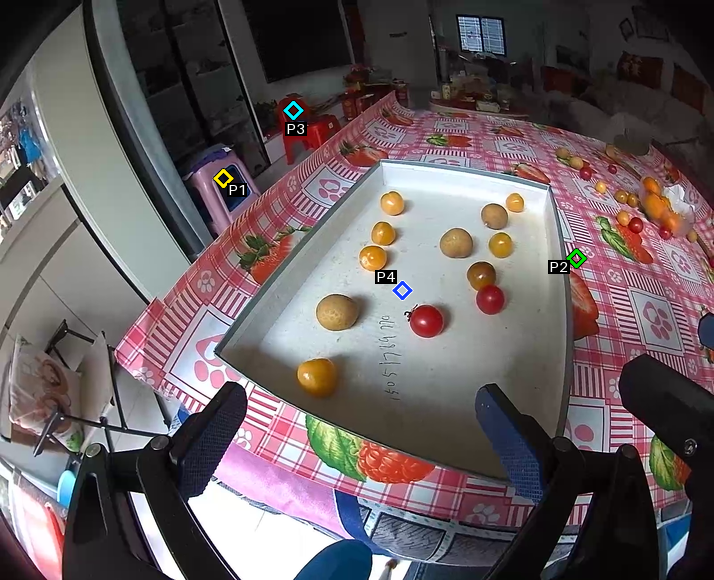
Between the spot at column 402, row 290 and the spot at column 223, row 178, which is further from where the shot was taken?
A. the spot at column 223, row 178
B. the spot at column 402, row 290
A
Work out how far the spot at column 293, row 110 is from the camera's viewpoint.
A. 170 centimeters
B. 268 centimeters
A
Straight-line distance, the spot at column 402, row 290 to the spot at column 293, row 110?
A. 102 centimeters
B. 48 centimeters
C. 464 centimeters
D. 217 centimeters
D
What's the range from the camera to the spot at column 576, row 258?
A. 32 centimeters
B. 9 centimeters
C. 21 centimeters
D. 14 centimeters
C
